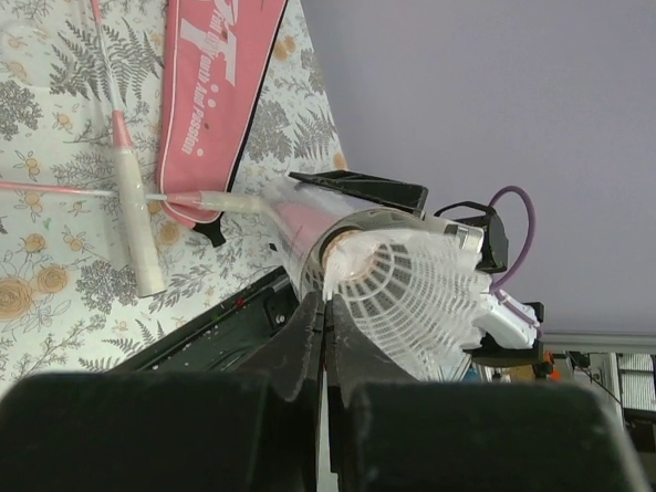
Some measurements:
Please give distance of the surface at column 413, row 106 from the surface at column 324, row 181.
518 millimetres
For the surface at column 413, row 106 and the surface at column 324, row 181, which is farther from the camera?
The surface at column 413, row 106
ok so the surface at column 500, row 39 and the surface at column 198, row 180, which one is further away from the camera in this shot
The surface at column 500, row 39
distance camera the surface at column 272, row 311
673 millimetres
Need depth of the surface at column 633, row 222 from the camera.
713 millimetres
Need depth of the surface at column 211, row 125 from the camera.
595 millimetres
